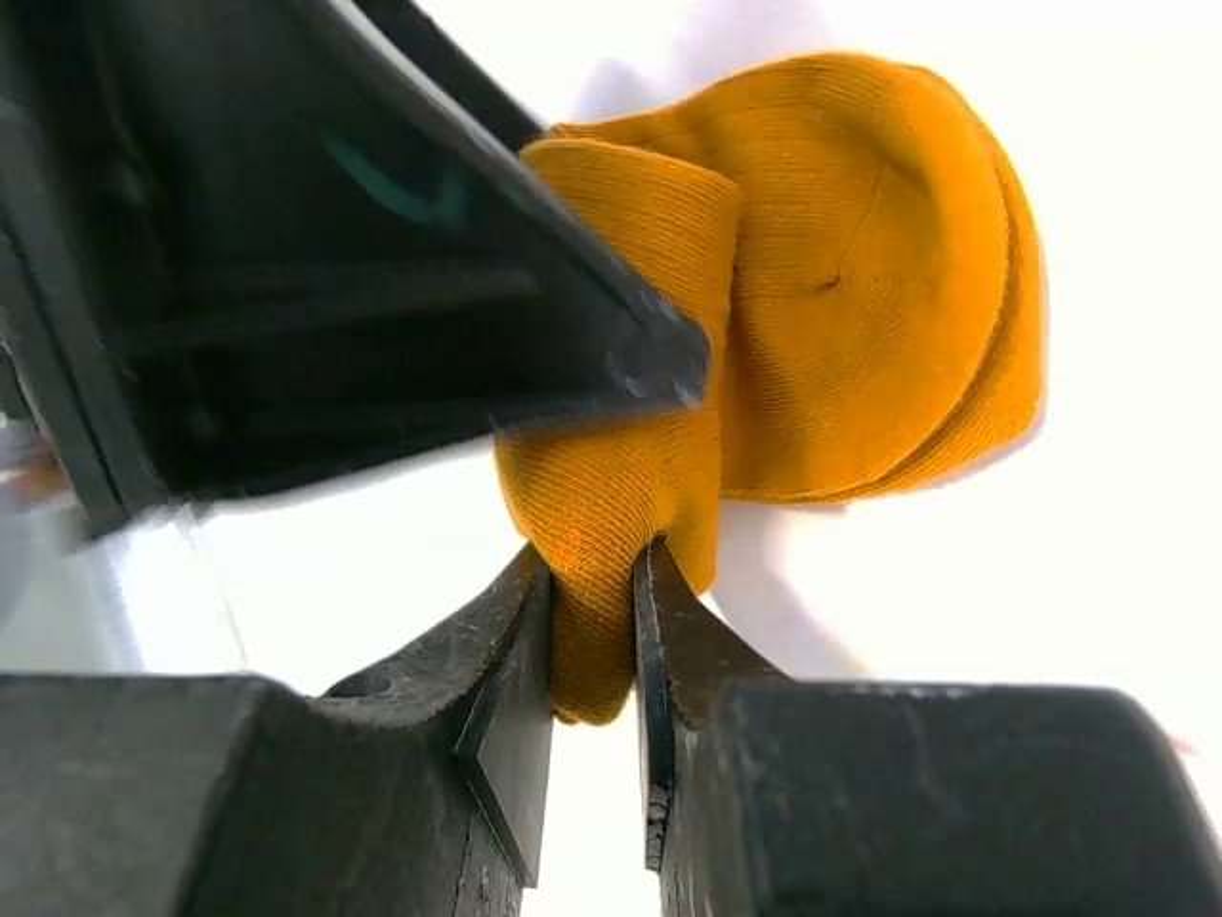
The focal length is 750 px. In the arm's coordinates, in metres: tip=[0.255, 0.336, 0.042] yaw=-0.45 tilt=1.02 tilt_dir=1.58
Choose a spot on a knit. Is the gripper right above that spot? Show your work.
Knit: at (825, 209)
Going straight down, the gripper lands at: (679, 534)
Gap right in the image ≈ 0.040 m
Gap up in the image ≈ 0.064 m
Image right, in the arm's axes = (cos(yaw), sin(yaw)) = (cos(-0.45), sin(-0.45)) = (0.900, -0.435)
Image up, in the arm's axes = (-sin(yaw), cos(yaw)) = (0.435, 0.900)
Move = gap right × image right + gap up × image up = 0.040 × (0.900, -0.435) + 0.064 × (0.435, 0.900) = (0.064, 0.040) m
Goal = tip + move = (0.255, 0.336) + (0.064, 0.040) = (0.319, 0.376) m
Distance to move = √(0.064² + 0.040²) = 0.075 m
Lined up (within 0.02 m)? 0.075 ≥ 0.02, so no
